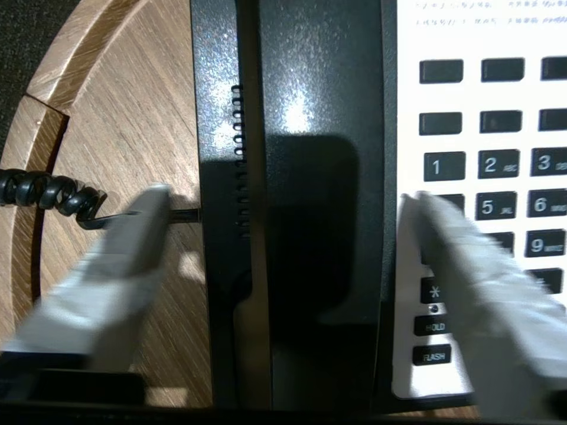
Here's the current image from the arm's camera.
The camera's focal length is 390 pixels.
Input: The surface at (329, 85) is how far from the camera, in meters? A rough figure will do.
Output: 0.12 m.
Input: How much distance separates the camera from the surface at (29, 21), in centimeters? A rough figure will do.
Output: 37 cm.
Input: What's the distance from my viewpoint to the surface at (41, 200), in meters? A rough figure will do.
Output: 0.15 m.
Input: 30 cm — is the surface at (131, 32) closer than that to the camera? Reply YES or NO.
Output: YES.
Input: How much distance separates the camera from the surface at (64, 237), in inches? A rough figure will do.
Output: 7 in.
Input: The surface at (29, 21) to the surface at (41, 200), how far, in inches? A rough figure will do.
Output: 13 in.
